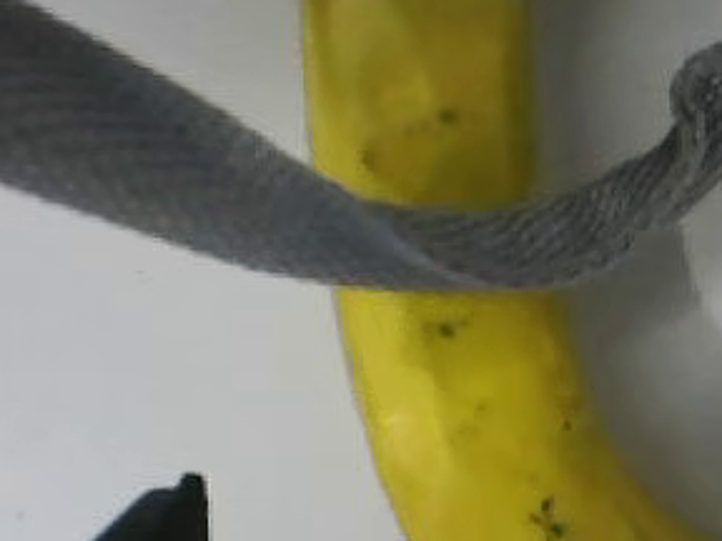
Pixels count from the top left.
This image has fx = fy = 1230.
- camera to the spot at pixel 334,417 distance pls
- 0.212m.
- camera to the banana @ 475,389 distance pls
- 0.168m.
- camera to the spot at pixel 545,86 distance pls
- 0.198m.
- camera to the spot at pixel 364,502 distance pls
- 0.214m.
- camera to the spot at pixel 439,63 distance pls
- 0.165m.
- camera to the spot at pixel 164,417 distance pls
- 0.217m.
